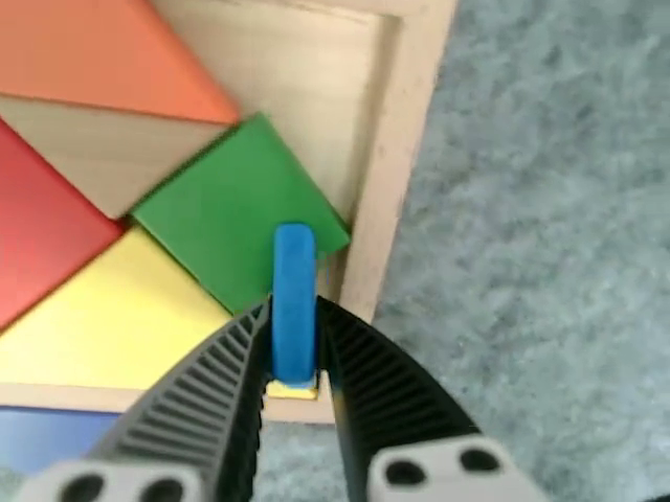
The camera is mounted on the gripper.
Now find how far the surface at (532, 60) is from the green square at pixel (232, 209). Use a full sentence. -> The estimated distance from the surface at (532, 60) to the green square at pixel (232, 209) is 7.0 cm.
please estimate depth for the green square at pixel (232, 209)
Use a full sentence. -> The depth of the green square at pixel (232, 209) is 10.9 cm.
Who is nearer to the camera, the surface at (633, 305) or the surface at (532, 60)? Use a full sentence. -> From the camera's viewpoint, the closer of the surface at (633, 305) and the surface at (532, 60) is the surface at (532, 60).
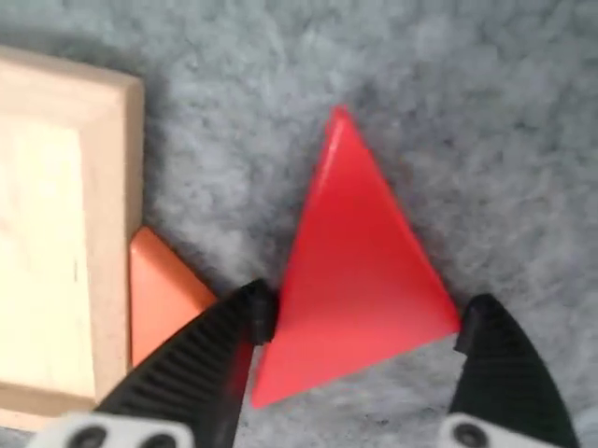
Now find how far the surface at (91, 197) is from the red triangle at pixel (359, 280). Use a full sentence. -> The estimated distance from the surface at (91, 197) to the red triangle at pixel (359, 280) is 6.5 cm.
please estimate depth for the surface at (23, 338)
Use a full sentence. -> The depth of the surface at (23, 338) is 13.2 cm.
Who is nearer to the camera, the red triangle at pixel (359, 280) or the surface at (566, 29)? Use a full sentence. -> From the camera's viewpoint, the closer of the red triangle at pixel (359, 280) and the surface at (566, 29) is the surface at (566, 29).
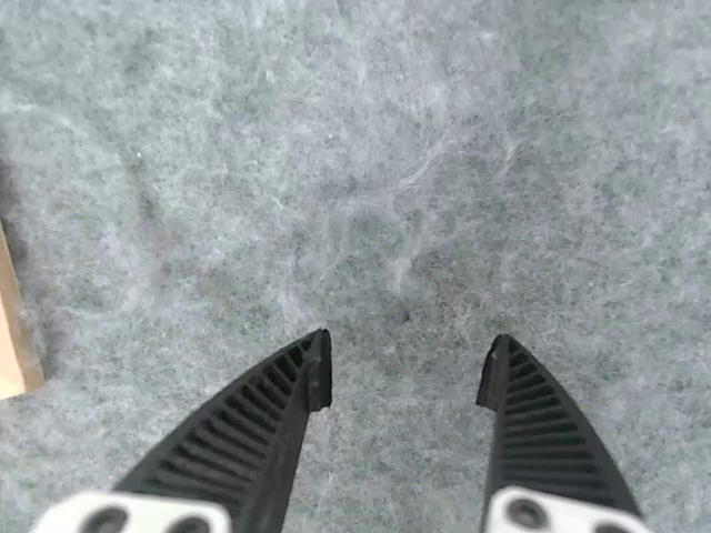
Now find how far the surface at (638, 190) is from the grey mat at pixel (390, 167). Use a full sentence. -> The estimated distance from the surface at (638, 190) to the grey mat at pixel (390, 167) is 7.7 cm.
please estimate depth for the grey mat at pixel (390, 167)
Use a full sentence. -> The depth of the grey mat at pixel (390, 167) is 15.2 cm.
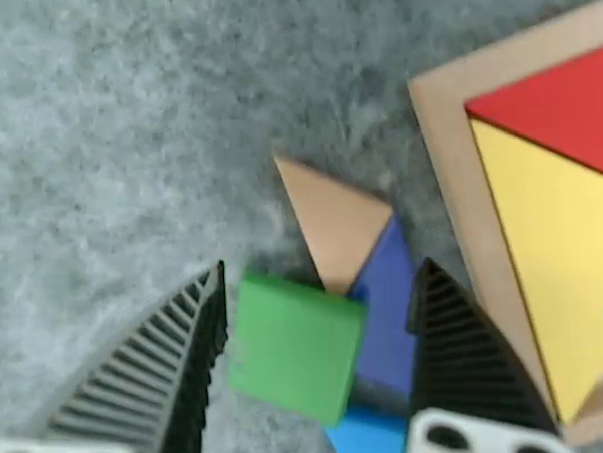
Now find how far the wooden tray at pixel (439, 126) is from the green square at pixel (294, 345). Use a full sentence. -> The estimated distance from the wooden tray at pixel (439, 126) to the green square at pixel (294, 345) is 6.8 cm.
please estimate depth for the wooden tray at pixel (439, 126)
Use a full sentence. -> The depth of the wooden tray at pixel (439, 126) is 12.7 cm.
